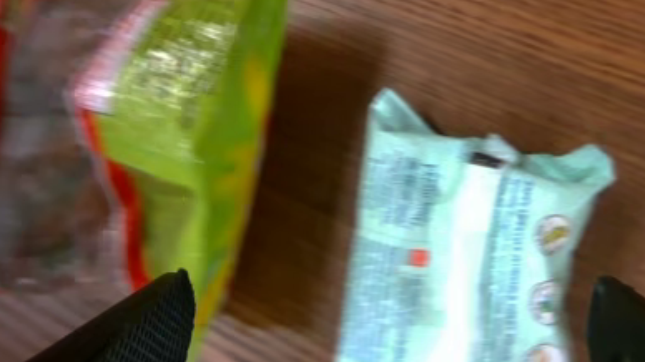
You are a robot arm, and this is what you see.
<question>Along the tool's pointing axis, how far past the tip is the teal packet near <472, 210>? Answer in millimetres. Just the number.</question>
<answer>58</answer>
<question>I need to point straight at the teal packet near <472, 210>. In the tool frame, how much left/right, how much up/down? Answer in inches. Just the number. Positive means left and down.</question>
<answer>(-1, 1)</answer>
